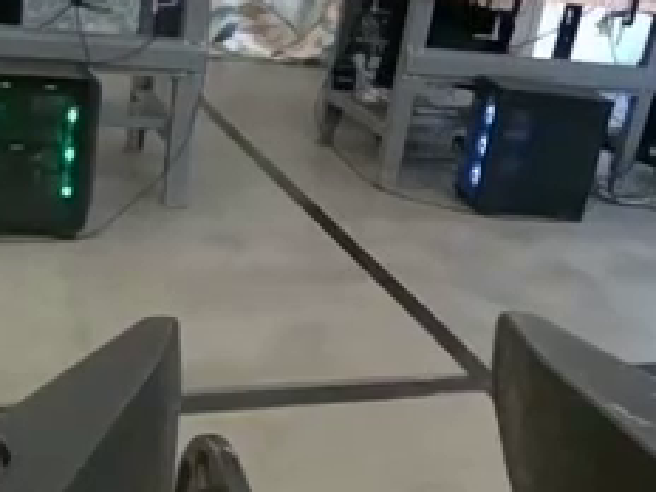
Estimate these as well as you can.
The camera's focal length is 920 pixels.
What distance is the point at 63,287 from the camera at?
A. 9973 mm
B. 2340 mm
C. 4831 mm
B. 2340 mm
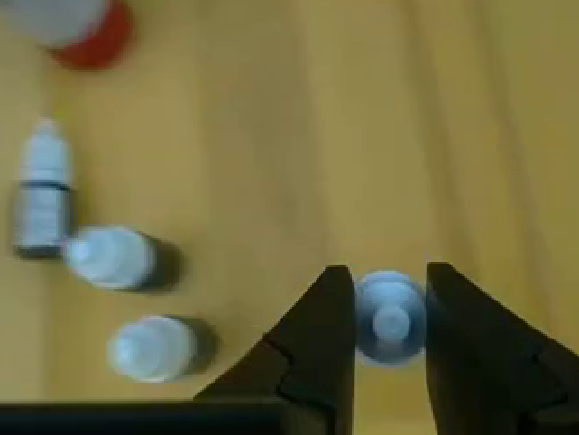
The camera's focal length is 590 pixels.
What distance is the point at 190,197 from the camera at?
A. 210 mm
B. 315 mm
A. 210 mm
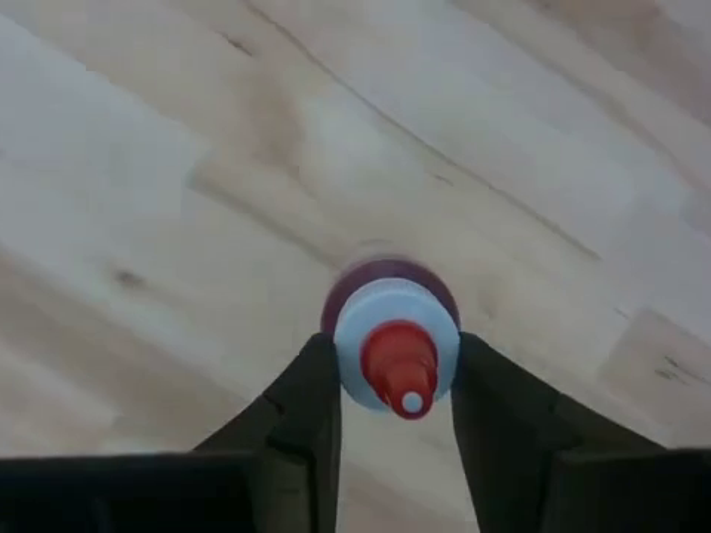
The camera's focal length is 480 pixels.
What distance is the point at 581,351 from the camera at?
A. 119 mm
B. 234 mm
B. 234 mm
